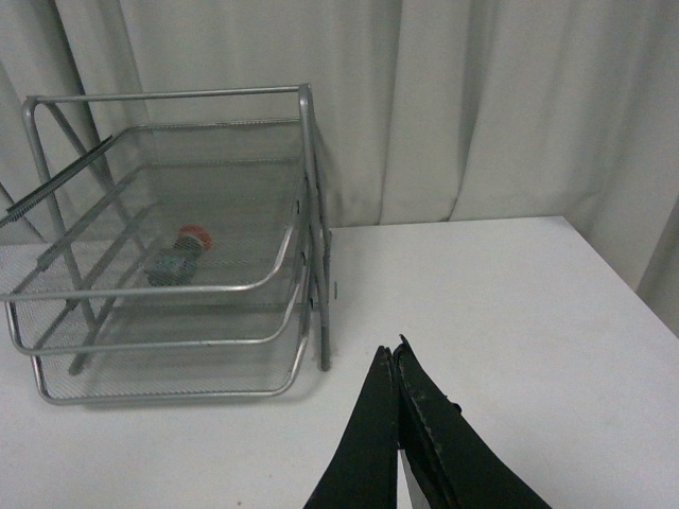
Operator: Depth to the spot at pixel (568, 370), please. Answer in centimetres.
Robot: about 44 centimetres
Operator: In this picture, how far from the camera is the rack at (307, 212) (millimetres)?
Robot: about 432 millimetres
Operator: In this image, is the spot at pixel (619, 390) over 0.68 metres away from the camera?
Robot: no
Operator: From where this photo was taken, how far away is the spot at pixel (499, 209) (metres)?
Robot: about 0.67 metres
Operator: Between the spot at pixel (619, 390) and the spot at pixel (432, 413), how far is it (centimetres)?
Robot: about 45 centimetres
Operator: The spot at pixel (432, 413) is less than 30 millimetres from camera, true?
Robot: no
